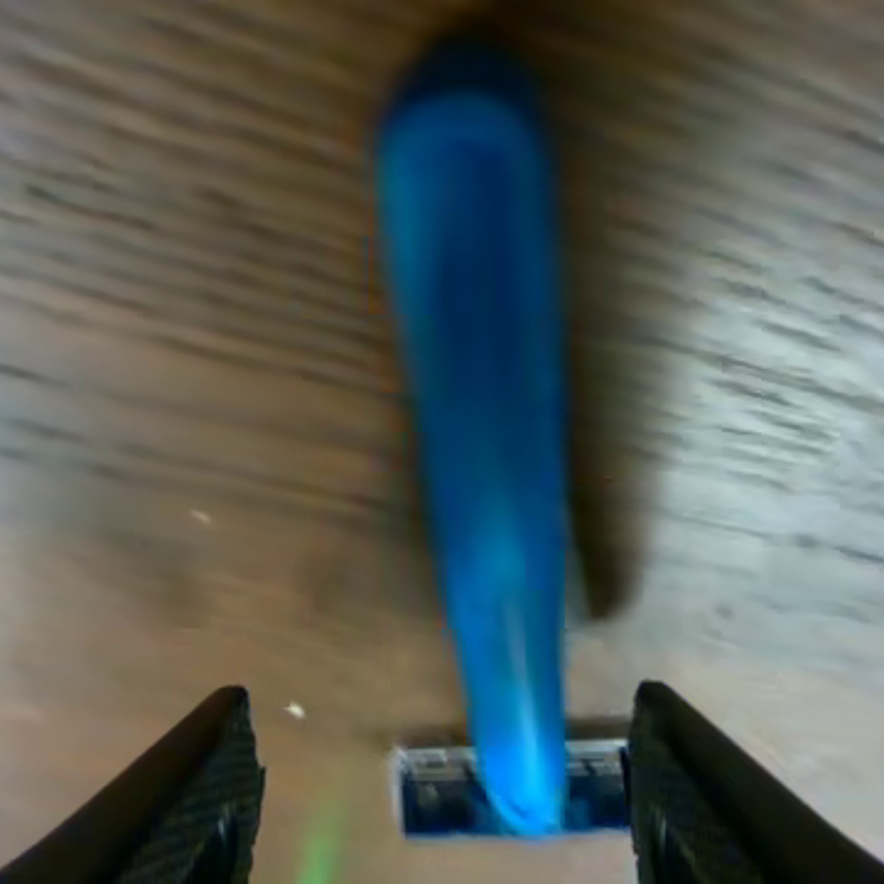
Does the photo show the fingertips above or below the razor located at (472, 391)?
Below
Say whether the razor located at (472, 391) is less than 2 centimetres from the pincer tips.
No
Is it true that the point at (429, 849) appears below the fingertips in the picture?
Yes
